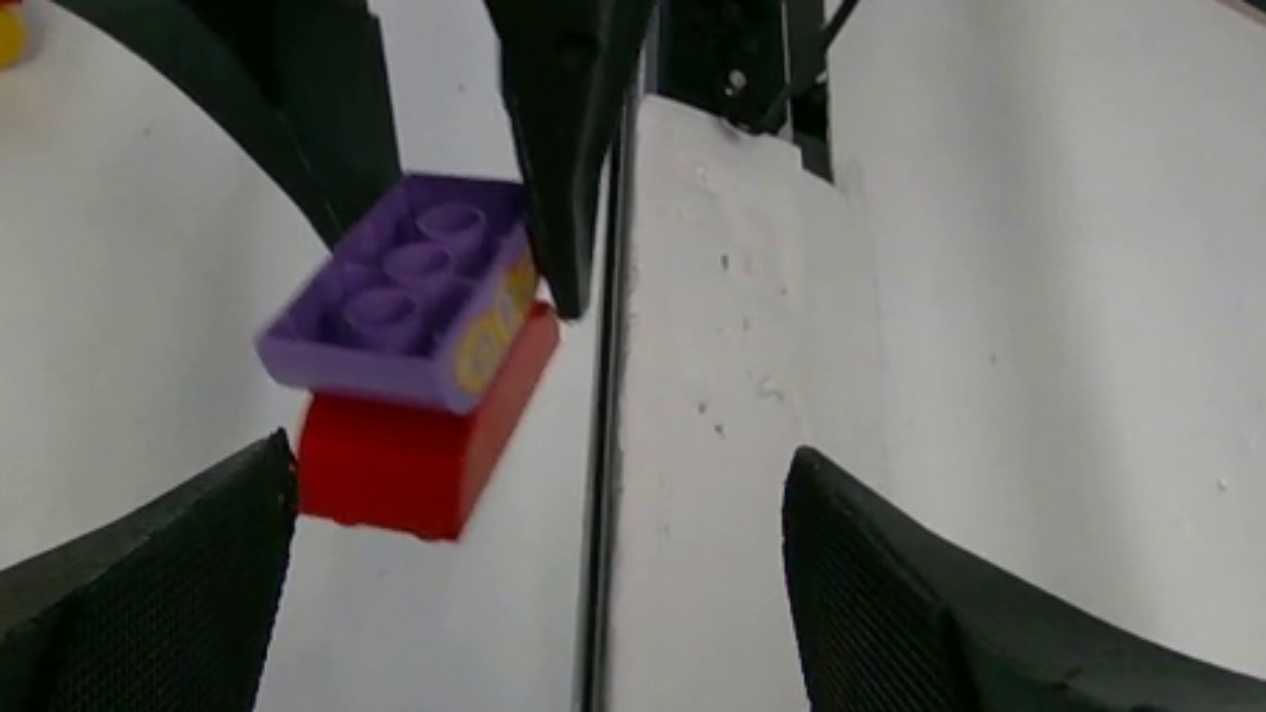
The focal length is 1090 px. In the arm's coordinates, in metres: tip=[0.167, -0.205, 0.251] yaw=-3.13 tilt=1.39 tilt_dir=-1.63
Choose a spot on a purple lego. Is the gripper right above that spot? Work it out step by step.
Purple lego: at (415, 307)
Where the gripper would land: (458, 538)
Offset right in the picture ~ -0.014 m
Offset up in the picture ~ 0.033 m
Picture right, in the arm's axes = (cos(yaw), sin(yaw)) = (cos(-3.13), sin(-3.13)) = (-1.000, -0.012)
Picture up, in the arm's axes = (-sin(yaw), cos(yaw)) = (0.012, -1.000)
Move = offset right * picture right + offset up * picture up = -0.014 * (-1.000, -0.012) + 0.033 * (0.012, -1.000) = (0.014, -0.033) m
Goal = tip + move = (0.167, -0.205) + (0.014, -0.033) = (0.181, -0.238) m
Length of the move = sqrt(0.014**2 + (-0.033)**2) = 0.036 m
Lined up (within 0.02 m)? 0.036 >= 0.02, so no
